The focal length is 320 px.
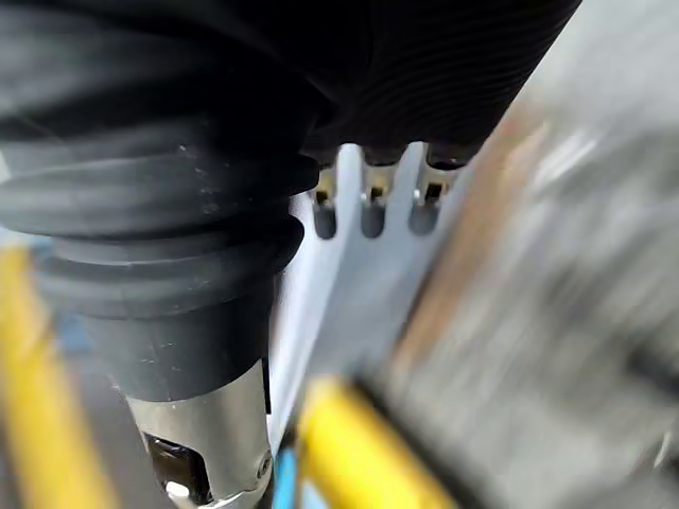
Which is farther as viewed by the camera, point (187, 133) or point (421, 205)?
point (421, 205)

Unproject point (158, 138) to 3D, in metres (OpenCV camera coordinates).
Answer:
(-0.024, -0.018, 0.045)

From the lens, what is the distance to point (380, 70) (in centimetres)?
6.7

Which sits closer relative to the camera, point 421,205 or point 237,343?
point 237,343

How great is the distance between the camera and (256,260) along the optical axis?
0.195 feet

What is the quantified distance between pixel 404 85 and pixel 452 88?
12mm

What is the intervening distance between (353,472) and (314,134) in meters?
0.947

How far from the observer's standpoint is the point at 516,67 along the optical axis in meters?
0.070

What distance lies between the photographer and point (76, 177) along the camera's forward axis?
1.86 inches

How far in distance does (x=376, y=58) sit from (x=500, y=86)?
33 millimetres

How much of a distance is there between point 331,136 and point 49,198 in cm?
6.3

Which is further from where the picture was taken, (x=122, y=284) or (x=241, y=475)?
(x=241, y=475)

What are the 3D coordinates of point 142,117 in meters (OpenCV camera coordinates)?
(-0.025, -0.020, 0.043)

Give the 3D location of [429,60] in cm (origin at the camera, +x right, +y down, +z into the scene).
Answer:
(2.0, -4.2, 6.5)

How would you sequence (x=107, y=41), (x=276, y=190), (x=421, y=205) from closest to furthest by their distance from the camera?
(x=107, y=41), (x=276, y=190), (x=421, y=205)

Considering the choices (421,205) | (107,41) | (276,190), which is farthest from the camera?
(421,205)

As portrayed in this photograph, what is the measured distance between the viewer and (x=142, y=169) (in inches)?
1.83

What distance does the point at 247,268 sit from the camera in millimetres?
59

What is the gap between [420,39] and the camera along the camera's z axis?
2.37 inches

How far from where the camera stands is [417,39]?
0.197 feet

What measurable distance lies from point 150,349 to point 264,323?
0.023m

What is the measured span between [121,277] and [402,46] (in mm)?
66

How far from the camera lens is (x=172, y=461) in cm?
7.2
